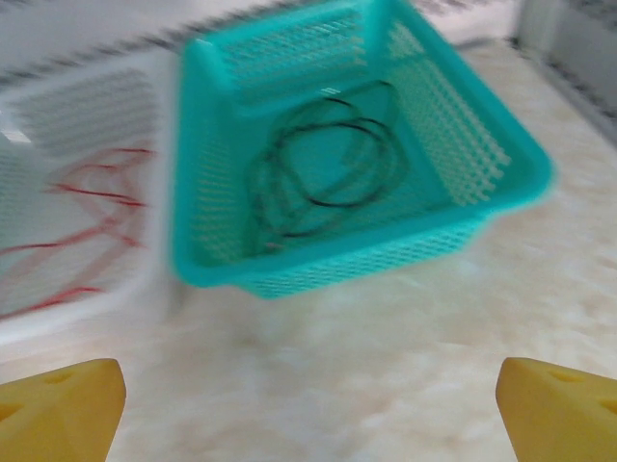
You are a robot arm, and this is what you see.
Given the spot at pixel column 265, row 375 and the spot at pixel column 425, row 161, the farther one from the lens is the spot at pixel column 425, row 161.
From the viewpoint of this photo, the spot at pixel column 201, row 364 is 31.5 centimeters away.
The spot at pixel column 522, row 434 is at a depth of 8.5 centimeters.
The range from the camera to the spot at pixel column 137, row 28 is 47.7 centimeters.
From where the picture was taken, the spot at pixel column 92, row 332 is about 33.8 centimeters away.
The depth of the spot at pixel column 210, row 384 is 30.4 centimeters.
